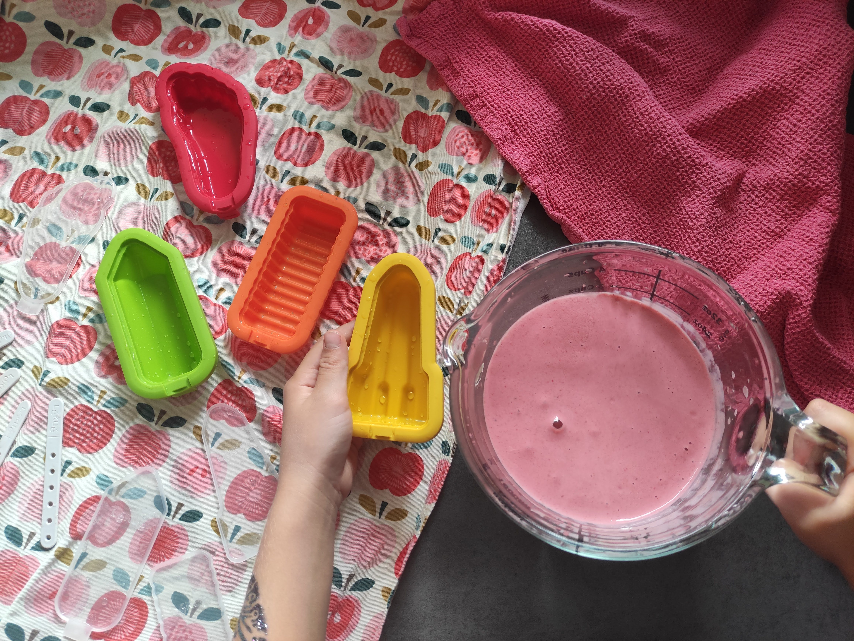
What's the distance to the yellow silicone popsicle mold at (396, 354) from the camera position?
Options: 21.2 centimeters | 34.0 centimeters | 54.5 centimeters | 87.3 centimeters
54.5 centimeters
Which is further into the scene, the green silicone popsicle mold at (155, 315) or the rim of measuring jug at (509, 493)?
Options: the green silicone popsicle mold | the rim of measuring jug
the green silicone popsicle mold
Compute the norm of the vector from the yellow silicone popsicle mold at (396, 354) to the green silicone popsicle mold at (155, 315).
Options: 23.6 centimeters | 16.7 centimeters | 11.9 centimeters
16.7 centimeters
